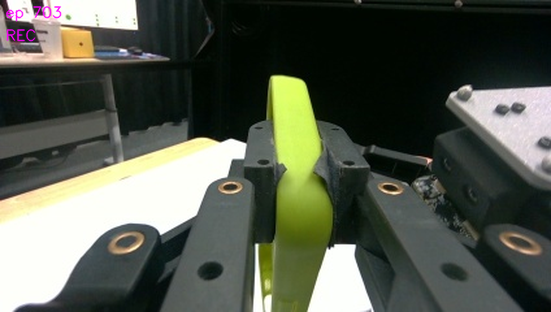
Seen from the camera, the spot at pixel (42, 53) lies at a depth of 1.1m.
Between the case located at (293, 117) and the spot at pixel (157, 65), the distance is 1.3m.
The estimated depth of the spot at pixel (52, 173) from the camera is 1.7m.
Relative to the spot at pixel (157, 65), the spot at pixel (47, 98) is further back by 0.4m.
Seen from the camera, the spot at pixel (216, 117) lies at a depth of 1.5m.
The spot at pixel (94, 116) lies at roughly 1.6m from the camera.
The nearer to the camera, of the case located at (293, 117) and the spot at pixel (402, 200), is the spot at pixel (402, 200).
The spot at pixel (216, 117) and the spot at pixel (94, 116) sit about 0.7m from each other.
